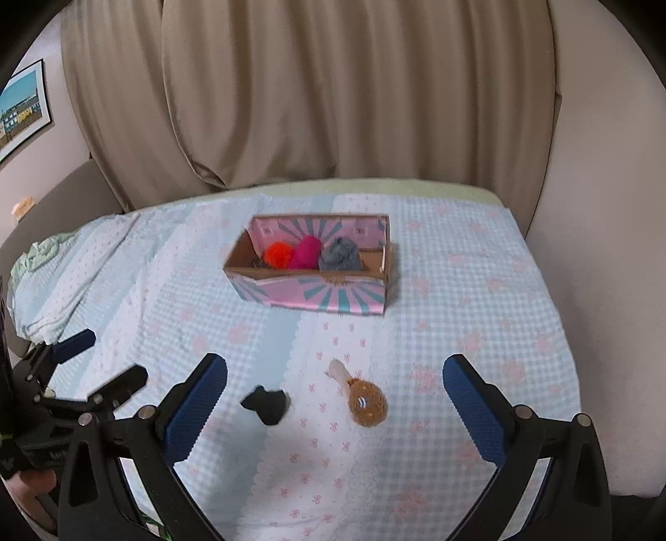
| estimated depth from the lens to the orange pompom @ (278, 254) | 50 centimetres |
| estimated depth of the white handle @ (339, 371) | 38 centimetres |
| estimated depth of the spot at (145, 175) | 92 centimetres |
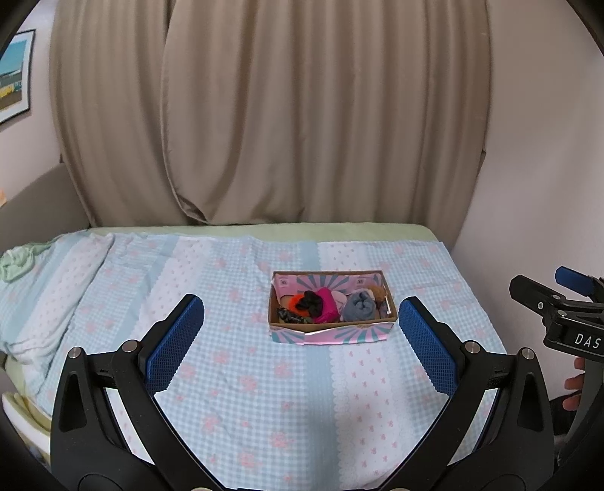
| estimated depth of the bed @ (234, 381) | 44 centimetres |
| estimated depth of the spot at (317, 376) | 47 centimetres |
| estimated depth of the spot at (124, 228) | 91 centimetres |
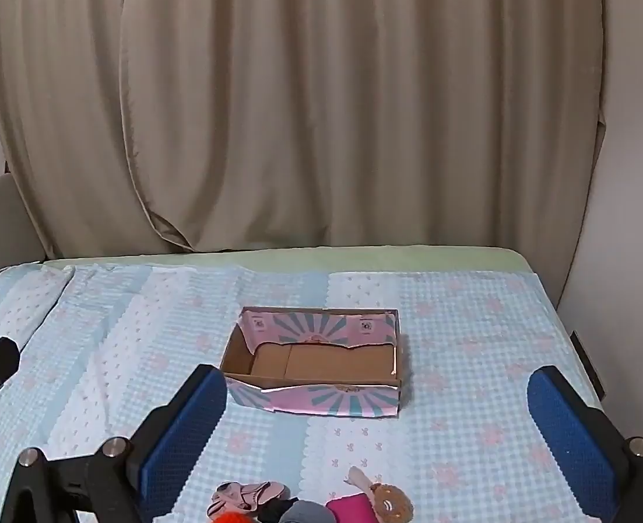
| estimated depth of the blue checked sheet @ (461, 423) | 51 centimetres |
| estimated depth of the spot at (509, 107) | 76 centimetres |
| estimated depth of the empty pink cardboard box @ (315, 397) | 54 centimetres |
